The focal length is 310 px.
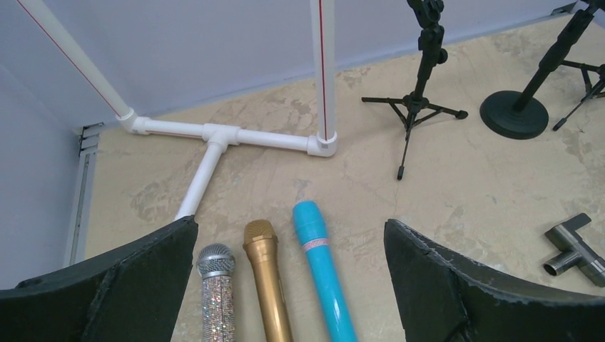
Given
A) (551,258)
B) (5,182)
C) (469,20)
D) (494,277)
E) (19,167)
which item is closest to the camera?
(494,277)

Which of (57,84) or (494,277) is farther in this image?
(57,84)

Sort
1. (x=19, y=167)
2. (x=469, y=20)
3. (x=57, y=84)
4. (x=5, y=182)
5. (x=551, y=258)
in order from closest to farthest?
(x=551, y=258) < (x=5, y=182) < (x=19, y=167) < (x=57, y=84) < (x=469, y=20)

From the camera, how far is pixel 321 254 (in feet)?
1.328

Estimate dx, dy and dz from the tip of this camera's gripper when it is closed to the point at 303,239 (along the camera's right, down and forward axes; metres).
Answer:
(0.003, 0.065, 0.270)

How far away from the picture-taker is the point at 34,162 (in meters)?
0.503

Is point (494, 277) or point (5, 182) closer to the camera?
point (494, 277)

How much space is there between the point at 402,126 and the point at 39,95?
660 mm

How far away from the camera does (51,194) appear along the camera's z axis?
20.44 inches

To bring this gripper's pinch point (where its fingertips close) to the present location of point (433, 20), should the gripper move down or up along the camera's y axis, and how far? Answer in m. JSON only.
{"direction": "up", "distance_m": 0.222}

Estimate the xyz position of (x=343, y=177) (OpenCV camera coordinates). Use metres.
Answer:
(0.060, 0.007, 0.509)

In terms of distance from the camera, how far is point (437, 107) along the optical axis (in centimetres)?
52.4

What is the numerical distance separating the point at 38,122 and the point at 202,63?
30.3 centimetres

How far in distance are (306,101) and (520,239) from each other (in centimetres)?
42.7

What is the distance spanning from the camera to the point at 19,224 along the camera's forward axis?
1.466ft

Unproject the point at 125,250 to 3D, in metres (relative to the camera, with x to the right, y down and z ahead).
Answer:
(-0.059, 0.025, 0.099)

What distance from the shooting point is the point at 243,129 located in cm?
54.4

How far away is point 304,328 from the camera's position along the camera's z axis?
38.9 cm

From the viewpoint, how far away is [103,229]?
486 mm

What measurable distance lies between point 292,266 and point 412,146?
0.289 metres

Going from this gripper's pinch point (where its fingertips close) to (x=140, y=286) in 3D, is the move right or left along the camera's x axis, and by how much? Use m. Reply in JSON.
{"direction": "left", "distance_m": 0.044}

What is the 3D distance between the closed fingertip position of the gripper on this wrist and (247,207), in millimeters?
354

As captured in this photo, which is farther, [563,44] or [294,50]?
[294,50]

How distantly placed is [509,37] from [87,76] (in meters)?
0.839

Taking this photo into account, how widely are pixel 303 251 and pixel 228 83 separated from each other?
1.307 feet

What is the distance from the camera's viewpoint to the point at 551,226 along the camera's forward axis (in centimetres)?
43.9

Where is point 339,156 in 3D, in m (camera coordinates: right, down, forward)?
(0.055, -0.030, 0.533)
